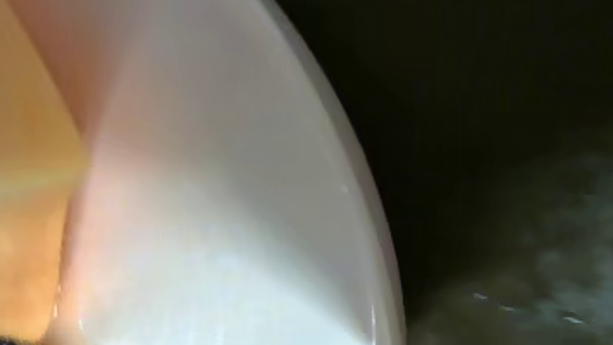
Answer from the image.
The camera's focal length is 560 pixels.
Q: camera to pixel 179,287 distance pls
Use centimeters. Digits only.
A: 13.1
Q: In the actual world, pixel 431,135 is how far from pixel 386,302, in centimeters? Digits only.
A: 3.4
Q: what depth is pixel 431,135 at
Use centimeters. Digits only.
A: 9.7
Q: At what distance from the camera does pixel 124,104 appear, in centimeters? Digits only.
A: 12.6
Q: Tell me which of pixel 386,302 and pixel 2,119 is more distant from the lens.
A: pixel 2,119
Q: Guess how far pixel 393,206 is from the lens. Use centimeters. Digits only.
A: 10.4
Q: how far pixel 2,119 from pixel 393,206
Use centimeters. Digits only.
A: 8.4
